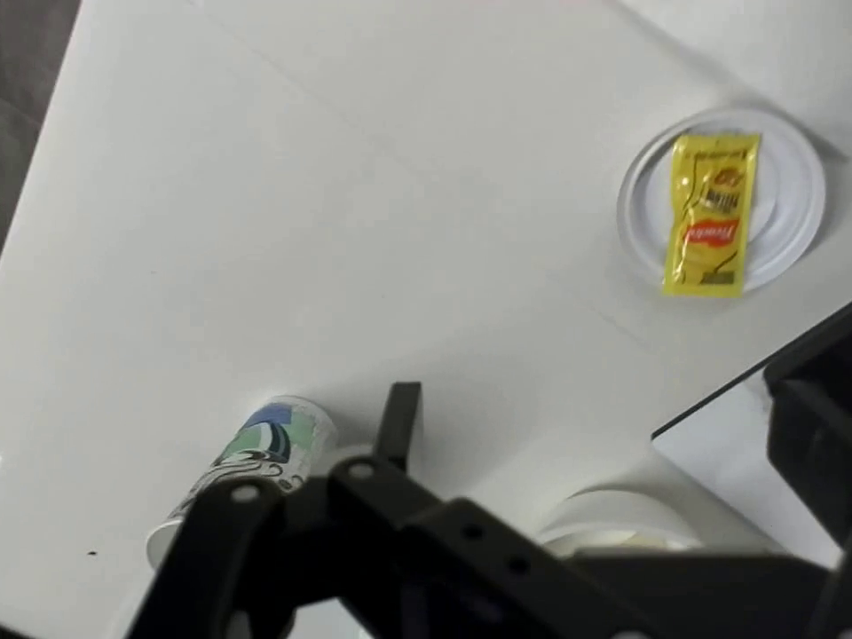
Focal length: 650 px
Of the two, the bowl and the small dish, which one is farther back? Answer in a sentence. It's the bowl.
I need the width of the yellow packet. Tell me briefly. Close to 0.035 m.
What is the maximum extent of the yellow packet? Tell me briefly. Around 0.079 m, longest side.
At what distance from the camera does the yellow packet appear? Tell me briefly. About 0.313 m.
